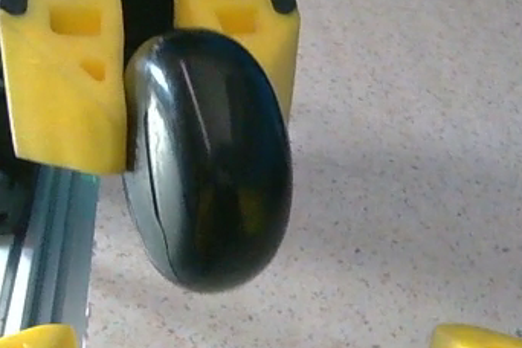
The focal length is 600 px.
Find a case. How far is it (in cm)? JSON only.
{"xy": [208, 165], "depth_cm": 9.4}
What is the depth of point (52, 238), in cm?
45.2
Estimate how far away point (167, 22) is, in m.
0.18
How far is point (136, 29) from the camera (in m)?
0.18
